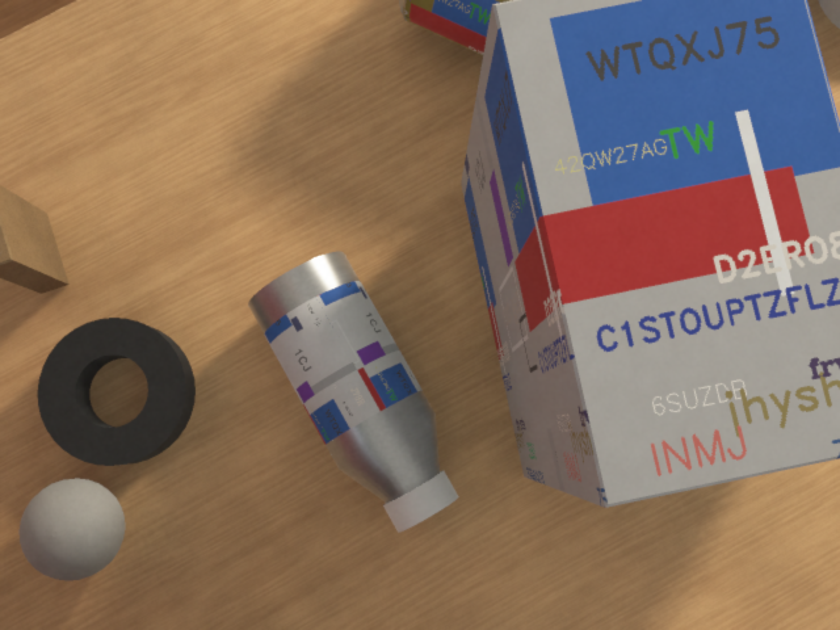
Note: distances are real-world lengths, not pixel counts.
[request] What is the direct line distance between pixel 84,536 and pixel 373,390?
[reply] about 13.3 centimeters
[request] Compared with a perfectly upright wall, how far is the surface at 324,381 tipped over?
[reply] about 66°
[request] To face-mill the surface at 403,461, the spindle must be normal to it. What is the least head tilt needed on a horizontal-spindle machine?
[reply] about 64°
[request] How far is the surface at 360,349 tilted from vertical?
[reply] about 67°
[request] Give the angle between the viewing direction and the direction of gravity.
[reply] about 7°
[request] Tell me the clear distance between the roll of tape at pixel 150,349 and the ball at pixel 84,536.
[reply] about 0.7 centimeters
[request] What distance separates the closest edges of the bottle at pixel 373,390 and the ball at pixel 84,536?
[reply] about 9.0 centimeters
